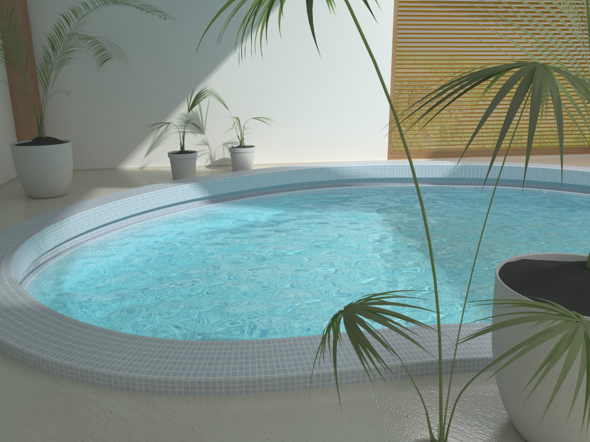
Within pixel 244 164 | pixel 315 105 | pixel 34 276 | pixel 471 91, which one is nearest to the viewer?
pixel 34 276

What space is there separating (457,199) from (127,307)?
15.8ft

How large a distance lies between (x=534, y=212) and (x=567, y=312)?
5629 mm

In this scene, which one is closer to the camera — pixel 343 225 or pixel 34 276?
pixel 34 276

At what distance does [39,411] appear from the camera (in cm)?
219

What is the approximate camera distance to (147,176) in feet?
24.3

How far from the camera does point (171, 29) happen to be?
7.63 metres

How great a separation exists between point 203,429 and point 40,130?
516 cm

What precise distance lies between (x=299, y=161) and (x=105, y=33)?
3491mm

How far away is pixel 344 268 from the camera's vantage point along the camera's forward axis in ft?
14.8

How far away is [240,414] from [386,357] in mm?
743

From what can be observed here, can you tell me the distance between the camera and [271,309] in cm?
372

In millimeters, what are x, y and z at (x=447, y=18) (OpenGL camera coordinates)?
(4403, 5868, -14762)

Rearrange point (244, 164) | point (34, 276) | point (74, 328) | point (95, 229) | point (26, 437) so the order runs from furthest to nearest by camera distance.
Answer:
point (244, 164), point (95, 229), point (34, 276), point (74, 328), point (26, 437)

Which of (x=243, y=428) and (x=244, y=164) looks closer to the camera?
(x=243, y=428)

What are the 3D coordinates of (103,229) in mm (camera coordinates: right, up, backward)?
(-2102, -98, -5623)

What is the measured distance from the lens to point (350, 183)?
7.93 meters

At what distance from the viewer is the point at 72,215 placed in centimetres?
503

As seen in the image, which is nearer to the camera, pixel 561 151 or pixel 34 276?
pixel 561 151

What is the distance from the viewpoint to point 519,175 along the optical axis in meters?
7.64

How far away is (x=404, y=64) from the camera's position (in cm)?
869

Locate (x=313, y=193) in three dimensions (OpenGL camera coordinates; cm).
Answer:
(26, 40, -745)

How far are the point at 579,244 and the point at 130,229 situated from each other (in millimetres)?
4732
